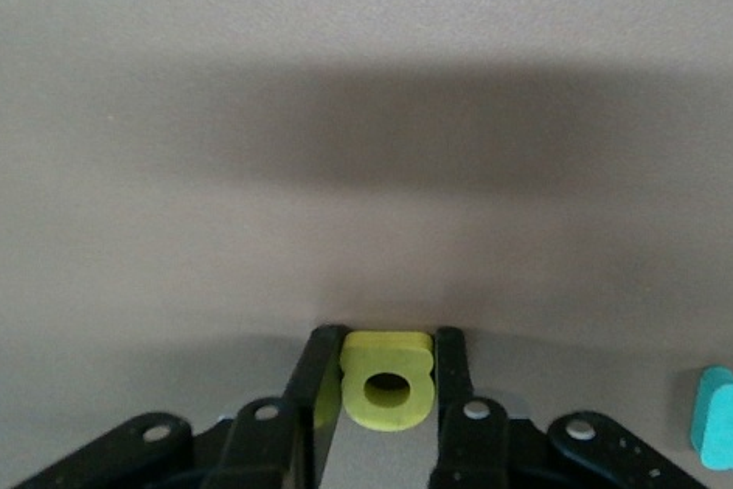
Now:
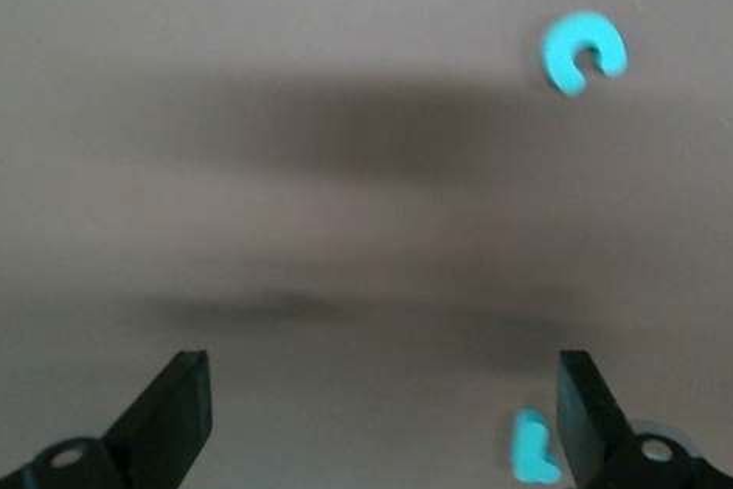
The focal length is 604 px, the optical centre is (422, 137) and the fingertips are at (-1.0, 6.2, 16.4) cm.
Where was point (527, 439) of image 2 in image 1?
[716, 412]
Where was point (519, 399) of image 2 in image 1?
[701, 354]
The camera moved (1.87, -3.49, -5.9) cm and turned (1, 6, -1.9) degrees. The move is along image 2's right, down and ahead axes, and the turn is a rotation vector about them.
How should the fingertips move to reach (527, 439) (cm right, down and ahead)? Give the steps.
In image 1: (716, 412)
Lens distortion: small
Corrected for the turn = (716, 412) rotated by (-1, -6, 1.9) degrees = (634, 421)
Shift in x = 634 - 527 = 107 px
Pixels from centre = 634 - 422 = 212 px
Depth = (focal length · move right - pixels from centre · move ahead) / shift = (604 · 1.87 - 212 · (-5.9)) / 107 = (1129.48 - (-1250.8)) / 107 = 2380.28 / 107 = 22.2 cm
Right of the camera = (x - centre x) · depth / focal length = (527 - 422) · 22.2 / 604 = 3.9 cm
Down from the camera = (y - centre y) · depth / focal length = (439 - 137) · 22.2 / 604 = 11.1 cm
Offset = (right, down, depth) - fingertips = (3.9, 11.1, 22.2) - (-1.0, 6.2, 16.4) = (4.9, 4.9, 5.8) cm
Between the fingers? no
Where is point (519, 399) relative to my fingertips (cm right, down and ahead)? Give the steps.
In image 1: (701, 354)
Lens distortion: small
Corrected for the turn = (701, 354) rotated by (-1, -6, 1.9) degrees = (622, 365)
Shift in x = 622 - 519 = 103 px
Pixels from centre = 622 - 422 = 200 px
Depth = (focal length · move right - pixels from centre · move ahead) / shift = (604 · 1.87 - 200 · (-5.9)) / 103 = (1129.48 - (-1180)) / 103 = 2309.48 / 103 = 22.4 cm
Right of the camera = (x - centre x) · depth / focal length = (519 - 422) · 22.4 / 604 = 3.6 cm
Down from the camera = (y - centre y) · depth / focal length = (399 - 137) · 22.4 / 604 = 9.7 cm
Offset = (right, down, depth) - fingertips = (3.6, 9.7, 22.4) - (-1.0, 6.2, 16.4) = (4.6, 3.5, 6.0) cm
Between the fingers? no
